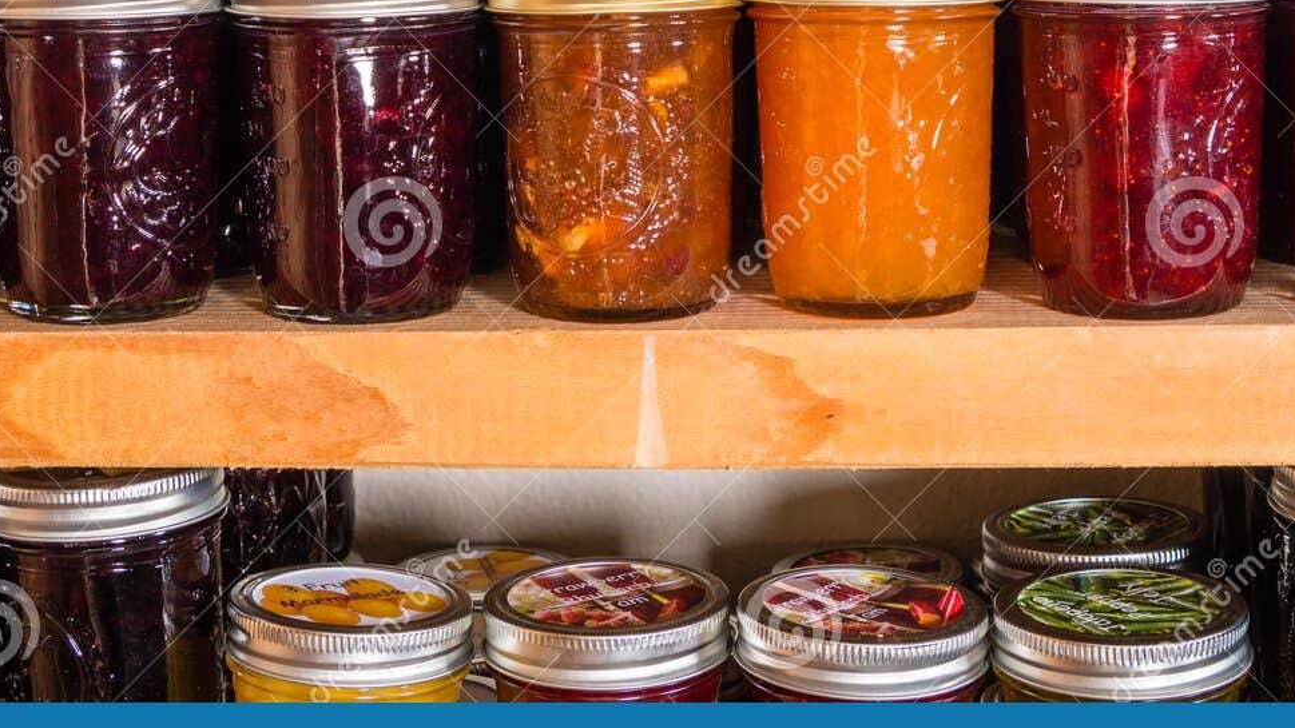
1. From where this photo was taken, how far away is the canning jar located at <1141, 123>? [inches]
30.9
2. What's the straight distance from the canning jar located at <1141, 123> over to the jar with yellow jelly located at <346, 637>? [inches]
10.2
